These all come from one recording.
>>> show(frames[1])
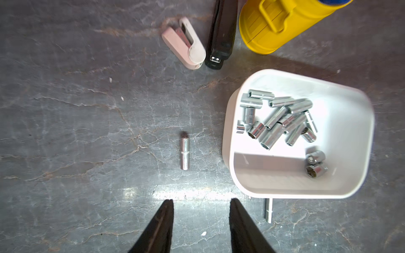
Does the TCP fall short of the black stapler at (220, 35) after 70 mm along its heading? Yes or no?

yes

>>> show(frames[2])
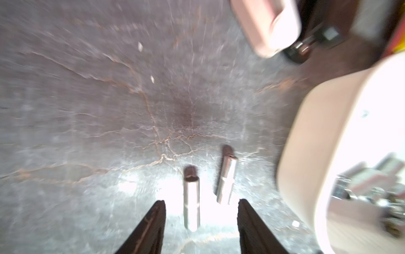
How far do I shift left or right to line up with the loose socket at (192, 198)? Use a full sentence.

The horizontal offset in the image from the tool tip to the loose socket at (192, 198) is 9 mm to the left.

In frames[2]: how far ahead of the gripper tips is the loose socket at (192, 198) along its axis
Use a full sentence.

Along where the gripper points, the separation between its tips and the loose socket at (192, 198) is 33 mm.

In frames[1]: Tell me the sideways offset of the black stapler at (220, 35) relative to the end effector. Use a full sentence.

Relative to the jaws, the side-to-side position of the black stapler at (220, 35) is 28 mm to the right.

